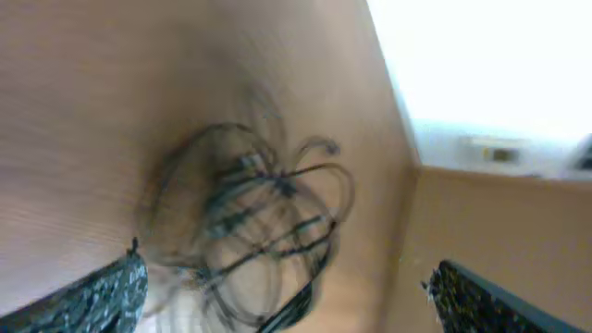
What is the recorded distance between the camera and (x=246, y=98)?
0.26 m

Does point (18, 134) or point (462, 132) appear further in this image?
point (462, 132)

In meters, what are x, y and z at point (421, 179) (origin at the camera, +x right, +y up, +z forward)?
(0.412, -0.042, 0.990)

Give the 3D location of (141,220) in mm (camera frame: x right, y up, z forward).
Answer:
(-102, -35, 197)

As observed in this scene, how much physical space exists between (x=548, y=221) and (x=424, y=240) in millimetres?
314

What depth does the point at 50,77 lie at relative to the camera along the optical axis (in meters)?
0.15

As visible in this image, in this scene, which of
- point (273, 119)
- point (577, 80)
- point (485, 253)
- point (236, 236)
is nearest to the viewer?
point (236, 236)

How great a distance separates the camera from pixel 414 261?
893mm

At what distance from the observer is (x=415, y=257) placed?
0.90 meters

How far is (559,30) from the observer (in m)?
0.43

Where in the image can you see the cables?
(250,222)

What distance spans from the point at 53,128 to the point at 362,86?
412 millimetres

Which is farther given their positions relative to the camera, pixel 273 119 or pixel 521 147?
pixel 521 147

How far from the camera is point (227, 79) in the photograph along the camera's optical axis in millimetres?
242

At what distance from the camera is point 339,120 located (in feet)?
1.40

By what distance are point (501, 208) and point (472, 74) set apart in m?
0.48

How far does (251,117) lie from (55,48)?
14.8cm

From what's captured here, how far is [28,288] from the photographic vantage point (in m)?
0.15
